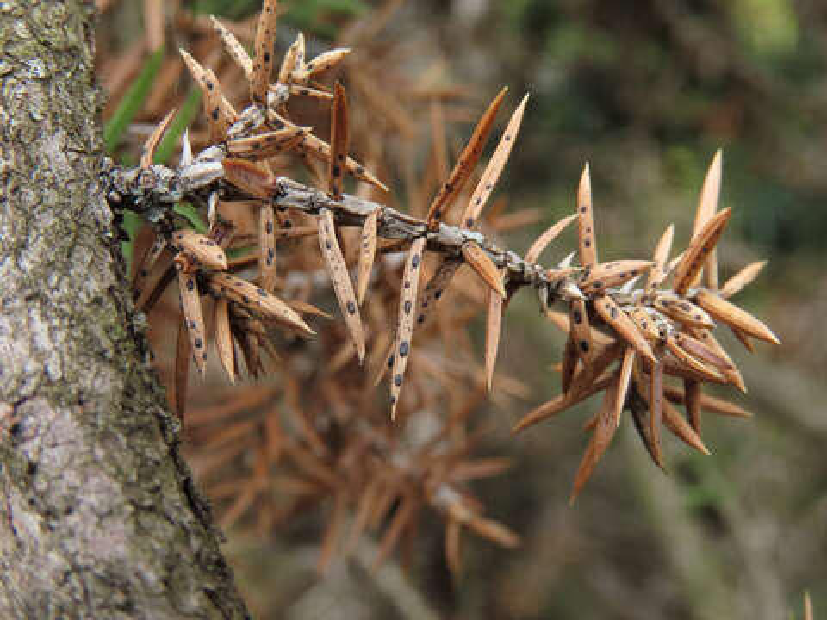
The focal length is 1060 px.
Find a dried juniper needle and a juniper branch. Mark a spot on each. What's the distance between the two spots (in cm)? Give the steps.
Dried juniper needle: at (405, 319), depth ≈ 7.2 cm
Juniper branch: at (312, 200), depth ≈ 7.3 cm
Gap in the image plane ≈ 1.0 cm
Depth gap = 7.3 - 7.2 = 0.1 cm
Distance = sqrt(gap in the image plane^2 + depth gap^2) = sqrt(1.0^2 + 0.1^2) = 1.0 cm
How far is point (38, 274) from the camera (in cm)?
6.9
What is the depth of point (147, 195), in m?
0.073
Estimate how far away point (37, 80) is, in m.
0.073
